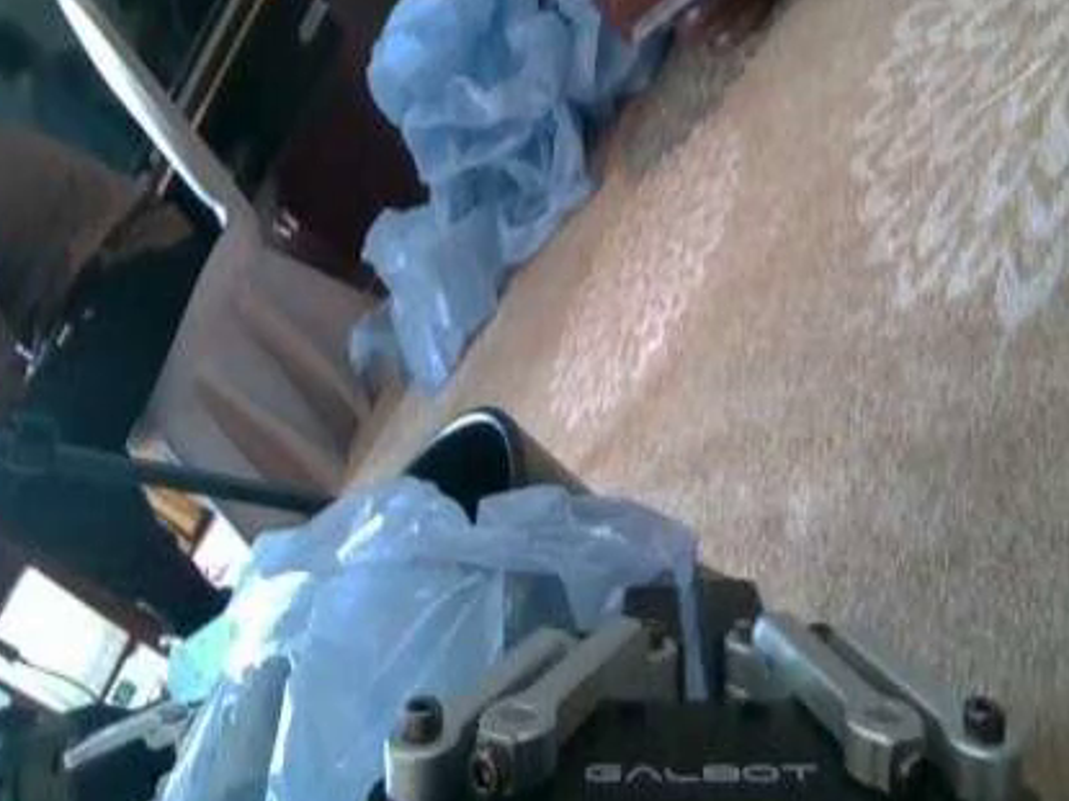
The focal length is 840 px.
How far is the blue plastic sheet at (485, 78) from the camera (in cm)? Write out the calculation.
Real size ≈ 47.9 cm
Edges: (369, 76), (645, 81)
Size in pixels = sqrt((645 - 369)^2 + (81 - 76)^2) = 276 px
Distance = focal length * real size / size in pixels = 840 * 47.9 / 276 = 145.8 cm
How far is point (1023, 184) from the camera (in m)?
0.55
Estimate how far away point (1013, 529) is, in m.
0.44
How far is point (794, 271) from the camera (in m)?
0.72
